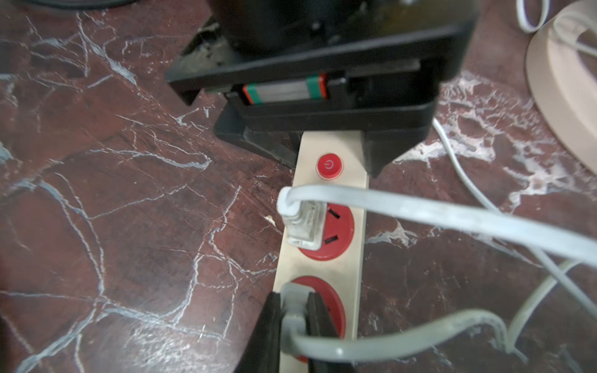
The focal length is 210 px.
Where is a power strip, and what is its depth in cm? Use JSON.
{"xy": [339, 271], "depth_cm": 11.2}
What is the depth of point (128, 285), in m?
0.138
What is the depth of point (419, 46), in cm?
4.8
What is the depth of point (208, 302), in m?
0.138
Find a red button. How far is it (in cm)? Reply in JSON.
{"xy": [328, 163], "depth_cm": 13.3}
